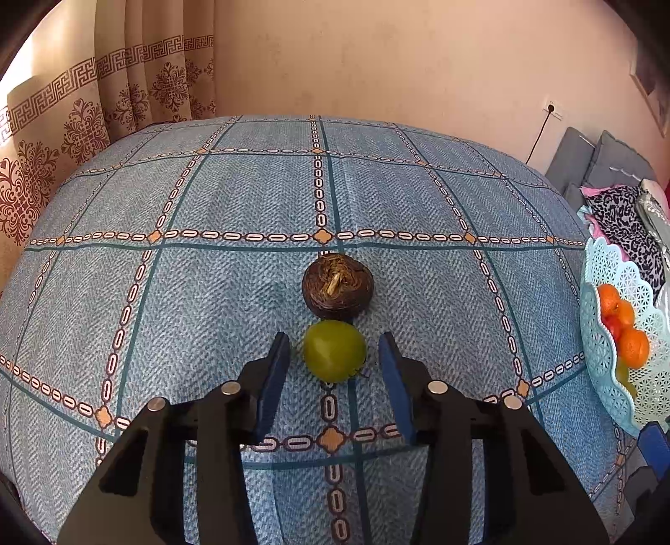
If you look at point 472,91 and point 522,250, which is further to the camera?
point 472,91

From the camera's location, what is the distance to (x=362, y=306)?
136 millimetres

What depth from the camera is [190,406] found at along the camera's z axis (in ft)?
0.23

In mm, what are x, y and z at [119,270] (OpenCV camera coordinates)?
(-147, -3, 134)

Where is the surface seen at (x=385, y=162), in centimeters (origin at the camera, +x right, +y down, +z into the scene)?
(5.8, -12.3, 26.0)

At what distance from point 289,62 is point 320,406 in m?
1.03

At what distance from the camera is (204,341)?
12.0 cm

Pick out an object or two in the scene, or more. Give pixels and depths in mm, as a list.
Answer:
- blue checked tablecloth [210,189]: 190 mm
- dark brown wrinkled fruit [337,286]: 131 mm
- green fruit [334,350]: 108 mm

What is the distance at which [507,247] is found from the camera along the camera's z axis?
0.20 meters

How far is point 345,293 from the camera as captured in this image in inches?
5.14

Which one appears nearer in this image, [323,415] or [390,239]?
[323,415]

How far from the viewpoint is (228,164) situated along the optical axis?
8.51 inches

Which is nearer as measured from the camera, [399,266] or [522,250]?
[399,266]

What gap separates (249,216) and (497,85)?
3.977 ft

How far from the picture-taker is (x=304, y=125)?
308 mm

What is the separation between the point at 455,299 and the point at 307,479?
0.14m

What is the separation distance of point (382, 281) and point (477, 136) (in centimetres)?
117.8

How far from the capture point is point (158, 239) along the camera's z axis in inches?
6.11
